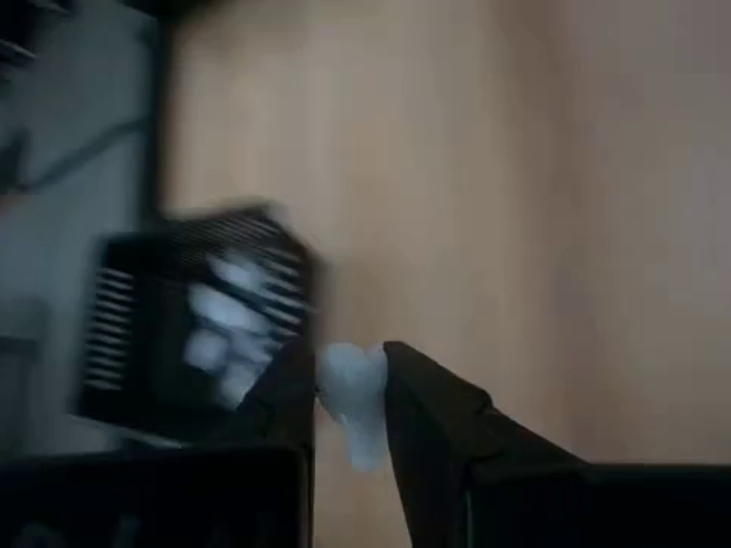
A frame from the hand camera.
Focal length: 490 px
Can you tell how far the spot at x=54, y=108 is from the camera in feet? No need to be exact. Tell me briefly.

The spot at x=54, y=108 appears at a camera distance of 9 ft.

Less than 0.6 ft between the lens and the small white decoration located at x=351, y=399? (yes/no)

Yes.

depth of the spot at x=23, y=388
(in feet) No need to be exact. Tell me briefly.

Seen from the camera, the spot at x=23, y=388 lies at a depth of 7 ft.

